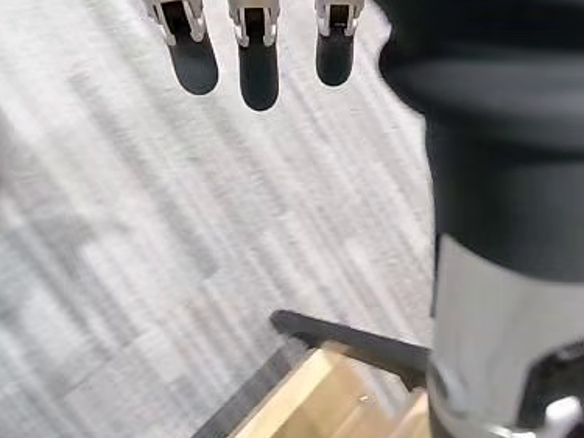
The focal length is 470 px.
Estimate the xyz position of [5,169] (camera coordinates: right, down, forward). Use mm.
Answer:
(-324, -57, 521)

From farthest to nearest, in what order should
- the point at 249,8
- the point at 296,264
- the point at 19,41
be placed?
the point at 296,264
the point at 19,41
the point at 249,8

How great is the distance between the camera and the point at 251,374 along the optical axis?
0.669m

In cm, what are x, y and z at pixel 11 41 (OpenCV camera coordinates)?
(-33.0, -20.9, 52.8)

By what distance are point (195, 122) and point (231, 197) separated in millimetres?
117

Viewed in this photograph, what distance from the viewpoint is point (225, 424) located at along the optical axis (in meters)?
0.642

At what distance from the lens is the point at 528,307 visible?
66mm

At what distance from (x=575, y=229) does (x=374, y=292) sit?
74.8cm

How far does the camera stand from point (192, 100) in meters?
0.643

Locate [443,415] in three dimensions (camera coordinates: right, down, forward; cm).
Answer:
(2.7, 3.4, 8.9)

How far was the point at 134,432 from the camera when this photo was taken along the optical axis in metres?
0.585

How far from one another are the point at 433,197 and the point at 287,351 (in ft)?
2.154

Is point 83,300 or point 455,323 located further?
point 83,300

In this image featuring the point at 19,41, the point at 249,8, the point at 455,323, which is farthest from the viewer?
the point at 19,41

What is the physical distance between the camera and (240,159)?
67.7 centimetres

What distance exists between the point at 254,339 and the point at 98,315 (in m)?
0.212

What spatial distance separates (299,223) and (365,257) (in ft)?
0.444

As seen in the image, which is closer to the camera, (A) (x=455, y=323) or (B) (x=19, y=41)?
(A) (x=455, y=323)

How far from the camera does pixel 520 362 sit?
75 millimetres

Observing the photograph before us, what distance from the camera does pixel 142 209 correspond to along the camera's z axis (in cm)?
60.2

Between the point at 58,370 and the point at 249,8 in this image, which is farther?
the point at 58,370

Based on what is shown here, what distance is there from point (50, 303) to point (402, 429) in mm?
395

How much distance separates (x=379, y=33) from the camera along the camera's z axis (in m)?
0.840
